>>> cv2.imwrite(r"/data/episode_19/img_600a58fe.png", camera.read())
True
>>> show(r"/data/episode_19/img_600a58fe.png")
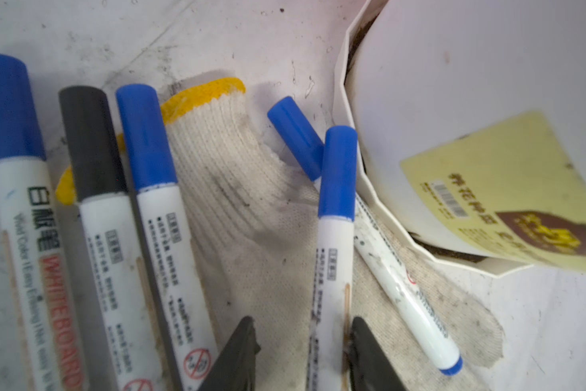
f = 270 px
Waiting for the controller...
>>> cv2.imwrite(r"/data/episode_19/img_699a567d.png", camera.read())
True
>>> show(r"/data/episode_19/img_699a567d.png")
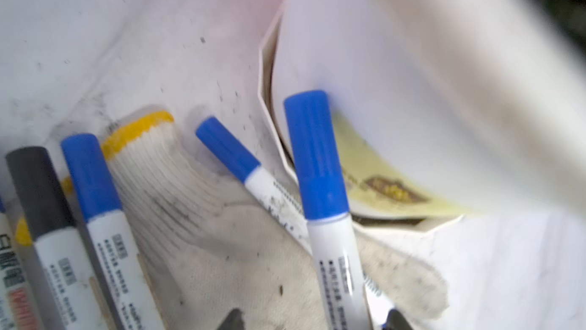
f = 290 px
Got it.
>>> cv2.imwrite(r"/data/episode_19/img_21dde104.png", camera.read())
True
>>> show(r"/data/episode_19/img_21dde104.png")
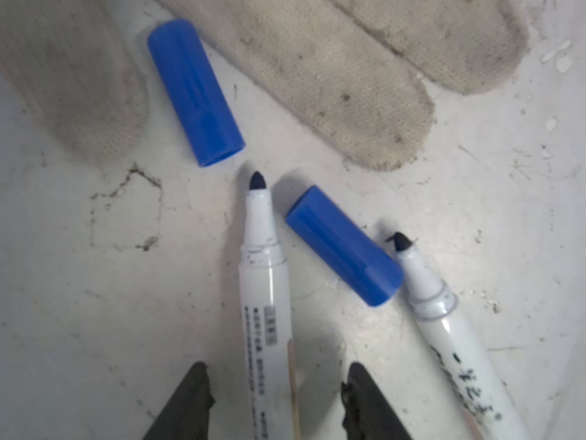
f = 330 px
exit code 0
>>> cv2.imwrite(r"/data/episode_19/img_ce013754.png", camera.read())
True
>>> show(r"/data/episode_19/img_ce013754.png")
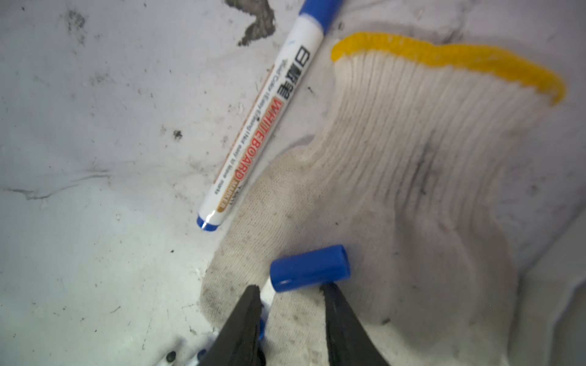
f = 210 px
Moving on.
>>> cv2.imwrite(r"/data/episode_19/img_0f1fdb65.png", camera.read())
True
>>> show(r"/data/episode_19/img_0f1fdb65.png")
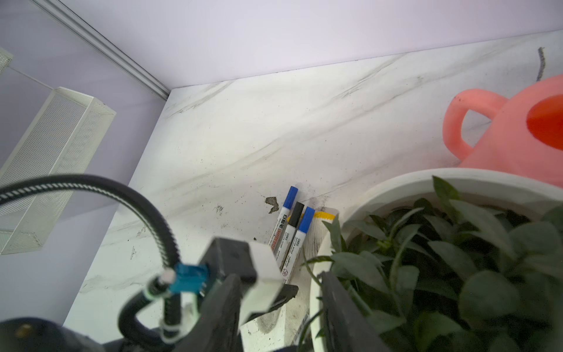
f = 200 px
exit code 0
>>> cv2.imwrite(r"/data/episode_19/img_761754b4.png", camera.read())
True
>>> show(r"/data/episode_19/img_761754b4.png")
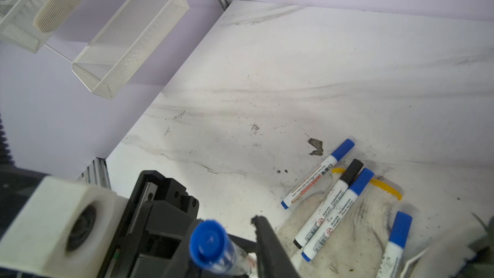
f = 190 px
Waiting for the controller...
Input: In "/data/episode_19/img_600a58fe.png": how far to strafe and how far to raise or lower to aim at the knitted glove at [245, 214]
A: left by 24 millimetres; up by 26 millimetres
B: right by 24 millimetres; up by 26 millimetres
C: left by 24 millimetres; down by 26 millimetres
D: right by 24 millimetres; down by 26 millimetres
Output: A
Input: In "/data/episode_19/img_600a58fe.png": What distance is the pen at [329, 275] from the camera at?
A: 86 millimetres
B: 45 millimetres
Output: A
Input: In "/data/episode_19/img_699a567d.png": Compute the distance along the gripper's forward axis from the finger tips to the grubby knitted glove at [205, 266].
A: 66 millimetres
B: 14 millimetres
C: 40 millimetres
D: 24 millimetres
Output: C
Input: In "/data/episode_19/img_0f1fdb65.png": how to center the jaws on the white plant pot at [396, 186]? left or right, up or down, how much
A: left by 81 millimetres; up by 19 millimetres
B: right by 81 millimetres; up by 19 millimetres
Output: B
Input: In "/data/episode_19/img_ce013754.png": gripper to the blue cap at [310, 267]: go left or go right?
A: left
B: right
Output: B
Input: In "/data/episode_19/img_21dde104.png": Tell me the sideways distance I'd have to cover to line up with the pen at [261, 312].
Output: Left by 4 millimetres
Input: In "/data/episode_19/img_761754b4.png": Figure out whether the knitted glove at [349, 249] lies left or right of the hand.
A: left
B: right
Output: B
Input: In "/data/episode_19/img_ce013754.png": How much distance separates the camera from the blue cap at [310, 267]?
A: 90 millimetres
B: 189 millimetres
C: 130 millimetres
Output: A
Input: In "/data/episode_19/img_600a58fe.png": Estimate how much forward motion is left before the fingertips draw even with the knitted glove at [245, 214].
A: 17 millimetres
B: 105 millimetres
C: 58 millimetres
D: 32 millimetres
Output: D
